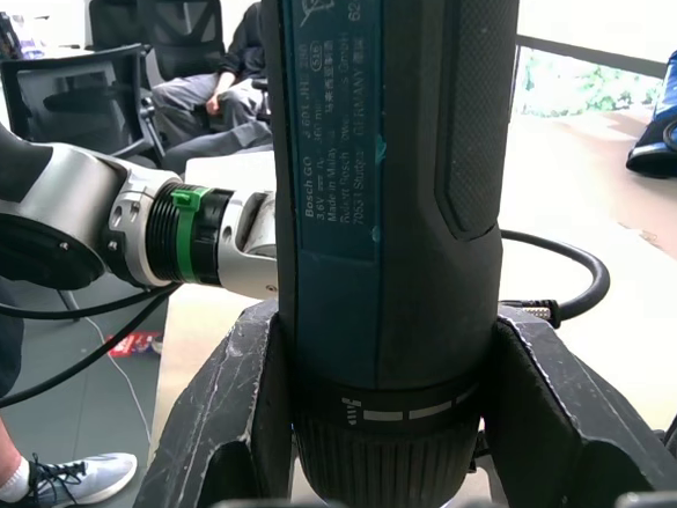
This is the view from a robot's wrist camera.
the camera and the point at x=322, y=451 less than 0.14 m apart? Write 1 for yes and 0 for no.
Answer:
1
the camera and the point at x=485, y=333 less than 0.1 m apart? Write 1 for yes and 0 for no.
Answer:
1
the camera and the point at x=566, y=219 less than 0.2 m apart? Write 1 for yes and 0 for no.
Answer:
0
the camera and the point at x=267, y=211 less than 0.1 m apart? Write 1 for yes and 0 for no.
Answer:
0
